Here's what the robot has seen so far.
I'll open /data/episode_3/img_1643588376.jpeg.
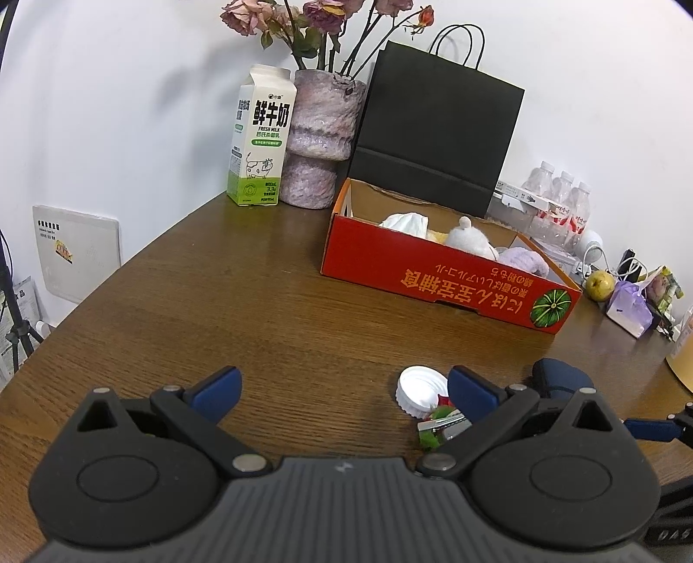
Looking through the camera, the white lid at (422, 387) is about 21.1 centimeters away.
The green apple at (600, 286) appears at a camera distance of 52.3 centimeters.
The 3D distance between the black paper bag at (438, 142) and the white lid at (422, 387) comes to 42.7 centimeters.
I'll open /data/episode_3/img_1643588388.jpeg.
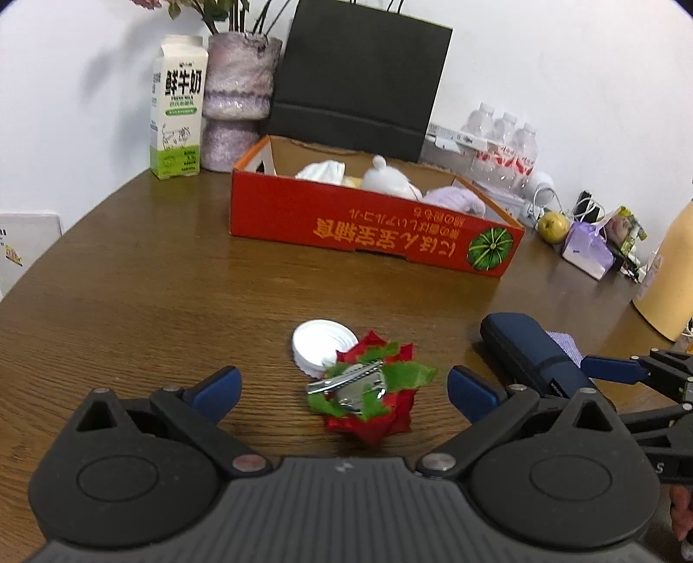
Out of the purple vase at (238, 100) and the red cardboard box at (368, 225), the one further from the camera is the purple vase.
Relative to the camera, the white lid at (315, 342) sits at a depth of 19.6 centimeters.
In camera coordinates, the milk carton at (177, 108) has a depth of 37.8 centimeters.
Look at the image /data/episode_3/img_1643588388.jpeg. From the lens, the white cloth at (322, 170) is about 36.1 centimeters away.
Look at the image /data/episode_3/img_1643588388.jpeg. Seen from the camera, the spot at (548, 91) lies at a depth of 53.3 centimeters.
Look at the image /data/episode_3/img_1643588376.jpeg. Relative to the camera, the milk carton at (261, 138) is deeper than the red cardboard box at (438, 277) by 11.0 centimeters.
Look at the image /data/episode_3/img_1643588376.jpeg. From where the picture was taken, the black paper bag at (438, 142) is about 48.4 centimeters away.
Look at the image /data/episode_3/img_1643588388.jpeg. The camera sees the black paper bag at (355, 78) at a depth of 42.9 centimeters.
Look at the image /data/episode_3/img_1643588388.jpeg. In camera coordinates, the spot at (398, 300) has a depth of 28.4 centimeters.
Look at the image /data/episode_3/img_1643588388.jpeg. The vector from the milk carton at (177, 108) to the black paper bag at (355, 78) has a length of 27.8 centimeters.
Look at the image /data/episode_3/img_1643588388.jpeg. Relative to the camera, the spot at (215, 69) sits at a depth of 38.2 centimeters.
